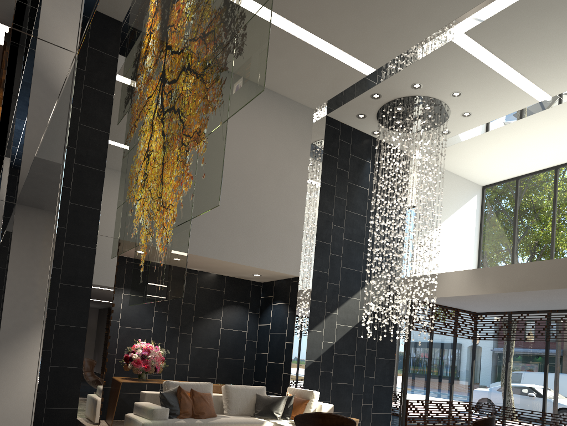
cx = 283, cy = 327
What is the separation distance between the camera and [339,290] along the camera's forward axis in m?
9.18

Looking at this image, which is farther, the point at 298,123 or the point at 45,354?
the point at 298,123

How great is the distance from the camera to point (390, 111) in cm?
867

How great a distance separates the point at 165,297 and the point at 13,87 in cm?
168

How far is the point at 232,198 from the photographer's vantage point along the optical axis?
26.0 feet

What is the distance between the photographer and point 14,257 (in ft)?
7.76

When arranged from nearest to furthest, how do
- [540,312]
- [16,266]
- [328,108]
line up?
[16,266]
[328,108]
[540,312]

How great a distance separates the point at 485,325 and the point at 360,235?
159 inches

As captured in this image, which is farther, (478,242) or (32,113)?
(478,242)

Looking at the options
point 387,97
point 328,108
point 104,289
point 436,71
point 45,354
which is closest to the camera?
point 45,354

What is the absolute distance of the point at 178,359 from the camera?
28.7 ft

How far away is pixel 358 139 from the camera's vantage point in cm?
948

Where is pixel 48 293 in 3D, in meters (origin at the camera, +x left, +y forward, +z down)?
(1.21, 2.45, -0.18)

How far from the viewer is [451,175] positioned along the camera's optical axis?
36.4 ft

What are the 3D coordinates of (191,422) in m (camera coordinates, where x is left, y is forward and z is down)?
(1.13, 5.88, 1.17)

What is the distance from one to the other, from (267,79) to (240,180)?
177 cm

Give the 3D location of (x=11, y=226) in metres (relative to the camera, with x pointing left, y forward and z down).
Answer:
(1.34, 2.36, -0.50)

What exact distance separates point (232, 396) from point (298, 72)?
17.4ft

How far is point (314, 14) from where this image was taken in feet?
21.1

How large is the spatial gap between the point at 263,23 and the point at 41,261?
186cm

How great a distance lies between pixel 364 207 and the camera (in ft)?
31.3

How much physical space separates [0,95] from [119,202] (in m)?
2.95

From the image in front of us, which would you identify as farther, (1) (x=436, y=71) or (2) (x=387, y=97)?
(2) (x=387, y=97)
